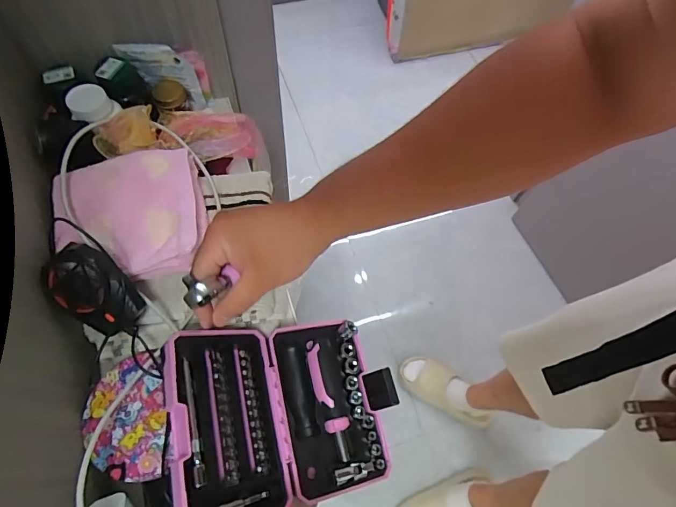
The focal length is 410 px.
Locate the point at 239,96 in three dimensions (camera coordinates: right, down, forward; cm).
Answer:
(-13.7, -21.9, 57.4)

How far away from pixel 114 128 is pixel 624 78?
0.426 meters

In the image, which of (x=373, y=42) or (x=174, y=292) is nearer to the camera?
(x=174, y=292)

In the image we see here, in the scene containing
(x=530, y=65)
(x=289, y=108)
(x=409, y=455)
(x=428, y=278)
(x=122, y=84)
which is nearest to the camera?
(x=530, y=65)

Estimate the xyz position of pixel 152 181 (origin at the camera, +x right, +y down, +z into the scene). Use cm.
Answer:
(-17.1, -6.7, 38.1)

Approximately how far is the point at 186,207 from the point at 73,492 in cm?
23.6

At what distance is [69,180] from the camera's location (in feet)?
1.272

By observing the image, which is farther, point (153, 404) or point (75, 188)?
point (75, 188)

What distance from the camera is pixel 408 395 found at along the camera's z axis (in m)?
1.100

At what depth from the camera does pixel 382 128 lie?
1.535 meters

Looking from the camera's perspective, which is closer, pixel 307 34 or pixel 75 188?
pixel 75 188

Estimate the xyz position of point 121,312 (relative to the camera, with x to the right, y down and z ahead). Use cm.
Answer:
(-18.2, 5.0, 34.8)

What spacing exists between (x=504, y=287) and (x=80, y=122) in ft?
3.886

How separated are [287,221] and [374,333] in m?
0.917

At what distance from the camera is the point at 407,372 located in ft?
3.673

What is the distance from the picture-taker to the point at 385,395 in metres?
0.408

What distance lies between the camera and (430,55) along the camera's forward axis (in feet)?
5.738

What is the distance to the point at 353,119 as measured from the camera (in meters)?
1.536

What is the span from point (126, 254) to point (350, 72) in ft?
4.780

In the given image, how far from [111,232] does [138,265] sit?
4.0cm

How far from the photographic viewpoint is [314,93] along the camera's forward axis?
153.9 centimetres

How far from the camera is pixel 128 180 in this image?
38.0cm

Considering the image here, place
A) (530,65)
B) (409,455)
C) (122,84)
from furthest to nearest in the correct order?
1. (409,455)
2. (122,84)
3. (530,65)
